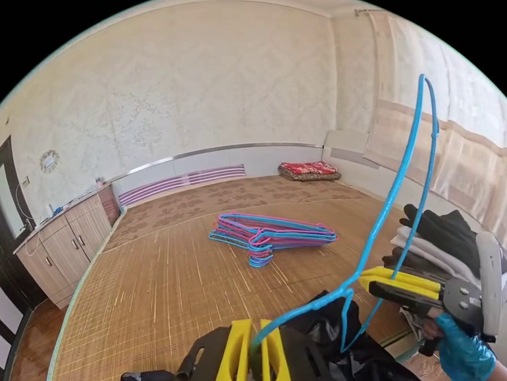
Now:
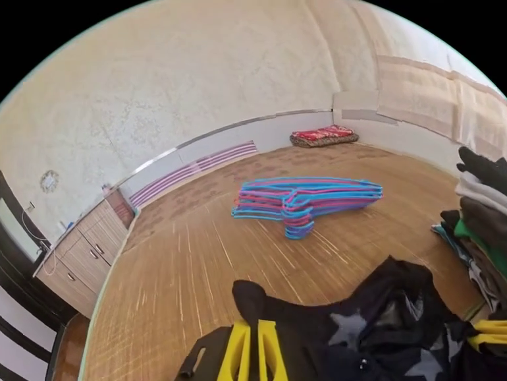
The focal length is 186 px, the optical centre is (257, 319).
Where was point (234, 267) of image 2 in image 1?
[202, 283]
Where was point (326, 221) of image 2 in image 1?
[285, 255]
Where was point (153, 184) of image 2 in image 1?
[144, 187]
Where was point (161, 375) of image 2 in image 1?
[132, 362]
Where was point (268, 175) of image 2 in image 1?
[249, 202]
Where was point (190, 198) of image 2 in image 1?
[175, 211]
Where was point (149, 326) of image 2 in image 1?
[125, 321]
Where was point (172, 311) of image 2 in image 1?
[146, 312]
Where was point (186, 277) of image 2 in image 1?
[162, 285]
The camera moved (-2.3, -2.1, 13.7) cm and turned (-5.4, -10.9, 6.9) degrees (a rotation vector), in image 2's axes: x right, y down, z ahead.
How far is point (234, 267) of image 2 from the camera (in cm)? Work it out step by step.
Same point in image 1: (202, 283)
Lens distortion: small
Without the rotation = (202, 283) rotated by (5.4, 10.9, -6.9) degrees = (233, 271)
Parallax in y = 271 - 267 = 4 px, too small to triangulate
Depth ≈ 59.1 cm
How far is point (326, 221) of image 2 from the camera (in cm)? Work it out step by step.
Same point in image 1: (285, 255)
Lens distortion: too large to triangulate
Depth ≈ 60.7 cm
